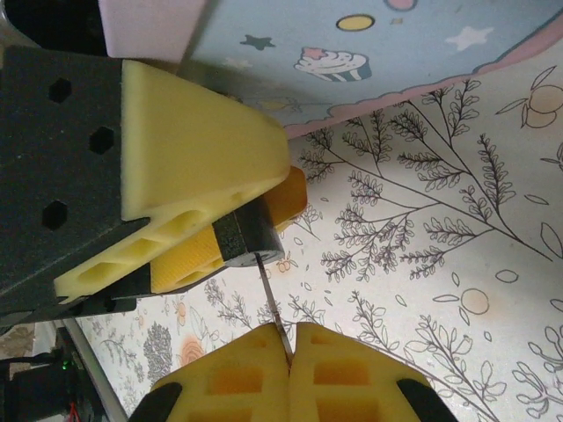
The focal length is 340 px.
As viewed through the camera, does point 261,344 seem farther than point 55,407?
No

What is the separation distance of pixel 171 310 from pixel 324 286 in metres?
0.161

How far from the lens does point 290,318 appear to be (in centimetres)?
18.2

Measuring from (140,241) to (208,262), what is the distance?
0.109ft

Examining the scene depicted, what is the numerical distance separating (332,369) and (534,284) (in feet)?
0.256

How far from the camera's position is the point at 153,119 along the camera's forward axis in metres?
0.067

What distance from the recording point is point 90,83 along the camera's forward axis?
6.8 centimetres

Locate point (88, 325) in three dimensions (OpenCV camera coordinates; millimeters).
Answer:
(-251, 147, 436)

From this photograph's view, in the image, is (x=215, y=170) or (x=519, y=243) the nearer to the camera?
(x=215, y=170)

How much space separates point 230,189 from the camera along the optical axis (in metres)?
0.080

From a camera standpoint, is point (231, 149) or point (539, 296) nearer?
point (231, 149)

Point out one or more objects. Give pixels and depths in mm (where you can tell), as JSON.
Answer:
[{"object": "thin metal key", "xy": [271, 299]}, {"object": "padlock", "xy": [250, 244], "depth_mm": 96}, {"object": "flowered desk", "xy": [440, 229], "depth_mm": 129}]

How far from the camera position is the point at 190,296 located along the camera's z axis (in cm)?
25.7

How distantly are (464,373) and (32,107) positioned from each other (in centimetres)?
14.8

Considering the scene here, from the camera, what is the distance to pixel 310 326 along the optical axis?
8.6cm

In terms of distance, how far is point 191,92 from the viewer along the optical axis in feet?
0.248

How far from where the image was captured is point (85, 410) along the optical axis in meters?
0.401

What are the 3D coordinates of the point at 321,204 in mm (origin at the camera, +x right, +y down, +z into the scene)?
(18, -3, 170)
